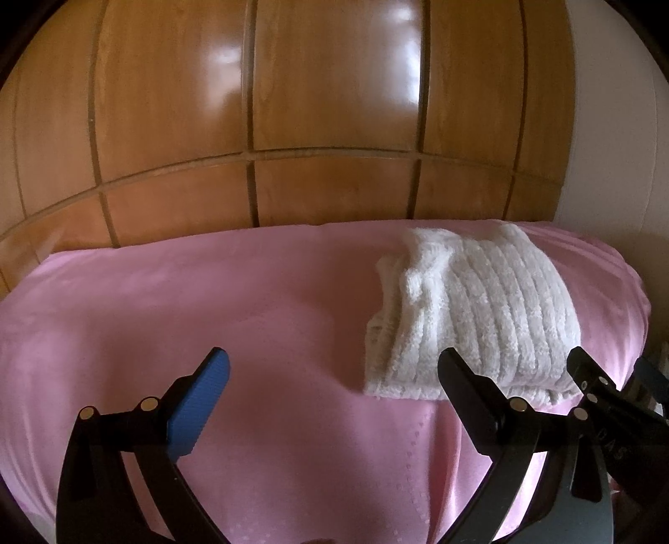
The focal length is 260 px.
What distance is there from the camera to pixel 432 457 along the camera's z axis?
0.534 ft

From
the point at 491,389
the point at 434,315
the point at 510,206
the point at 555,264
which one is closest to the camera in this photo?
the point at 491,389

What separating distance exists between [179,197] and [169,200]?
0.026 metres

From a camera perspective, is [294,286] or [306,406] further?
[294,286]

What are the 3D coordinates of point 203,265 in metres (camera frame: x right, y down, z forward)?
(-0.227, -0.015, 0.399)

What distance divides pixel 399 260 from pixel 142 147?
567 mm

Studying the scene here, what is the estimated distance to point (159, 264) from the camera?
1.319 ft

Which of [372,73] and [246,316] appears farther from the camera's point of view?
[372,73]

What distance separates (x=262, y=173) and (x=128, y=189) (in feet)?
1.090

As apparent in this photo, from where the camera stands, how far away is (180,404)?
0.064 metres

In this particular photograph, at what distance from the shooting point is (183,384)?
7.4 centimetres

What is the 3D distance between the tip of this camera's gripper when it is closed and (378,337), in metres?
0.107

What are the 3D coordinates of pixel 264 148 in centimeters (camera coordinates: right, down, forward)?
(-15.0, -26.5, 47.9)

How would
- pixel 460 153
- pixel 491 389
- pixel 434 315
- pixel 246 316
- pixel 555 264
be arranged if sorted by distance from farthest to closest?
pixel 460 153, pixel 555 264, pixel 246 316, pixel 434 315, pixel 491 389

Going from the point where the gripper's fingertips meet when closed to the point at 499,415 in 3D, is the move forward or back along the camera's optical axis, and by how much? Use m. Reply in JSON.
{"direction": "back", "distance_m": 0.073}

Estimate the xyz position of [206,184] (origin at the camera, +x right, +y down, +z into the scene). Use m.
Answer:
(-0.281, -0.195, 0.486)

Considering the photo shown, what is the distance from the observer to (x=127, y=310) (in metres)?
0.293

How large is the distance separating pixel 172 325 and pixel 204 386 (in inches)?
9.99

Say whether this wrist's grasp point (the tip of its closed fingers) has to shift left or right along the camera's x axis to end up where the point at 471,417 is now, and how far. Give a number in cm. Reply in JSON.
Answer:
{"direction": "right", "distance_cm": 4.7}

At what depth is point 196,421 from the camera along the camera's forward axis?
2.76 inches

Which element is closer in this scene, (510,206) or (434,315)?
(434,315)

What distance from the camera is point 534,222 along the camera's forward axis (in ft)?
2.256

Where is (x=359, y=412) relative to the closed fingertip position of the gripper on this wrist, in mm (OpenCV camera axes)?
(21, 85, 69)

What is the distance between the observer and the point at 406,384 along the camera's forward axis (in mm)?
175

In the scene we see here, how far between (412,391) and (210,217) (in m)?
0.542

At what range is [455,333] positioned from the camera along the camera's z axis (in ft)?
0.624

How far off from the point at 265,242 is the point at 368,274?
0.692 feet
